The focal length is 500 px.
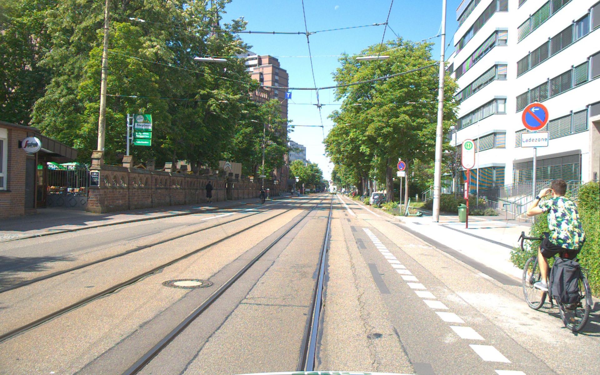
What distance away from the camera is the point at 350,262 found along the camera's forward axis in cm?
1035

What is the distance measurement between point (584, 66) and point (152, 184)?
29.7 m

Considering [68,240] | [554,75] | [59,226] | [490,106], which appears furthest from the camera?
[490,106]

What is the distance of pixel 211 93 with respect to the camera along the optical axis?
157 feet

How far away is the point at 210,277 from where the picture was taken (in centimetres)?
843

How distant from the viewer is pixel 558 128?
38188mm

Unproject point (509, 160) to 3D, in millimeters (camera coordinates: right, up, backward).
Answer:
(19399, 2126, -47818)

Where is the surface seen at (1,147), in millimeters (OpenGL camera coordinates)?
(-11798, 1356, -19603)

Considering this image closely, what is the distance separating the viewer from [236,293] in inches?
280

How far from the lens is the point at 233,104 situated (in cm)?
5187

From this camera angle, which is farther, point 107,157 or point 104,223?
point 107,157

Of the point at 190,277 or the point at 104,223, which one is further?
the point at 104,223

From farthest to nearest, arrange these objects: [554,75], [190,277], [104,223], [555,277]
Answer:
[554,75] > [104,223] > [190,277] > [555,277]

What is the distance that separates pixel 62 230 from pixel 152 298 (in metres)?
11.0

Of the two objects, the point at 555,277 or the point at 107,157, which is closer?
the point at 555,277

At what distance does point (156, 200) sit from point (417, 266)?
24634 mm

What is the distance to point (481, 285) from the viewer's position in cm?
848

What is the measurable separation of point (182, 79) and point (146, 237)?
24.3 m

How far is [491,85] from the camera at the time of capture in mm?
48711

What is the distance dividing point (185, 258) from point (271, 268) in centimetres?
217

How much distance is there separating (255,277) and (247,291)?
3.96 feet

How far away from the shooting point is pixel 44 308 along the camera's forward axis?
600 centimetres

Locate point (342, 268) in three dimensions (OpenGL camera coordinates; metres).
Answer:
(0.72, -1.52, -9.61)
